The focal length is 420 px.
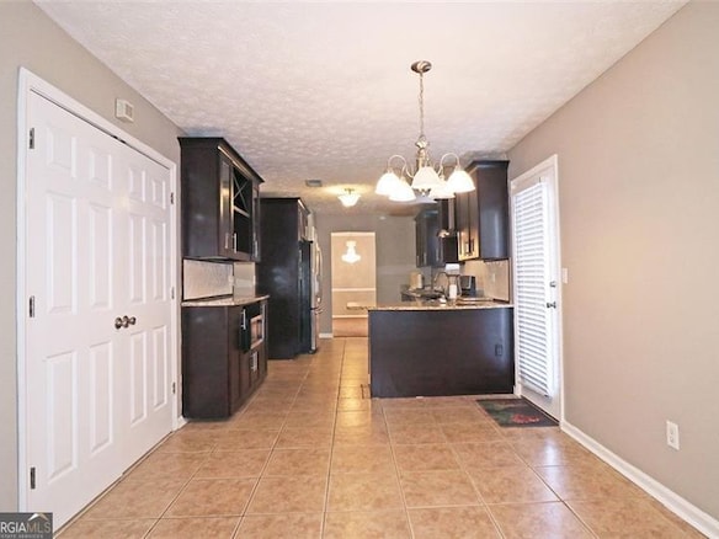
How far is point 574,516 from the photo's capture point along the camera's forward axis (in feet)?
6.97

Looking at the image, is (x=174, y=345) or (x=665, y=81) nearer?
(x=665, y=81)

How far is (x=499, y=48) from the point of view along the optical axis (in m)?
2.37

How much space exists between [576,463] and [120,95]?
3.76 metres

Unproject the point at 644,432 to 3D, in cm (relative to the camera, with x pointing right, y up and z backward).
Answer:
(162, -93, -237)

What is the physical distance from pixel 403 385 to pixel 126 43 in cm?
358

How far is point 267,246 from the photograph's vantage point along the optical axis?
656cm

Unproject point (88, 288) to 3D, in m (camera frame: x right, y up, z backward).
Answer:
(-1.50, -0.11, -2.36)

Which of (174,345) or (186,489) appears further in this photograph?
(174,345)

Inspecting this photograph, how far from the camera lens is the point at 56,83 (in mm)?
2127

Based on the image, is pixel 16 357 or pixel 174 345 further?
pixel 174 345

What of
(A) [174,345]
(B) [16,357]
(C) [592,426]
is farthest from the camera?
(A) [174,345]

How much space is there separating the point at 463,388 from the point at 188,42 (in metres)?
3.75

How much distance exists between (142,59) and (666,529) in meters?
3.72

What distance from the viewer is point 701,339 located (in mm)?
1966

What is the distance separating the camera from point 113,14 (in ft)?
6.77

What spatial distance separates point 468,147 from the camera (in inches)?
166

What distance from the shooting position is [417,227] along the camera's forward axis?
8675mm

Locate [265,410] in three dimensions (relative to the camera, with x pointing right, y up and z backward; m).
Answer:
(-0.88, -1.33, -3.99)

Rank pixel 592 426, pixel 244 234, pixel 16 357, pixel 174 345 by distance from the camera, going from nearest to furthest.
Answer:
pixel 16 357
pixel 592 426
pixel 174 345
pixel 244 234

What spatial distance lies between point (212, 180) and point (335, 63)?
1696mm

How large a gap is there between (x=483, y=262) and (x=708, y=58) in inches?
140

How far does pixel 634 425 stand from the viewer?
246cm
